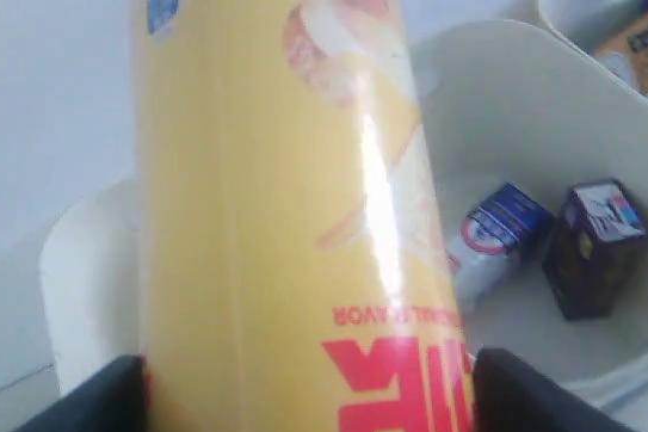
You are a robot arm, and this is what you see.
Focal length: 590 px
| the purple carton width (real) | 5.6 centimetres. |
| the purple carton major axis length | 10.1 centimetres. |
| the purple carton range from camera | 35.6 centimetres. |
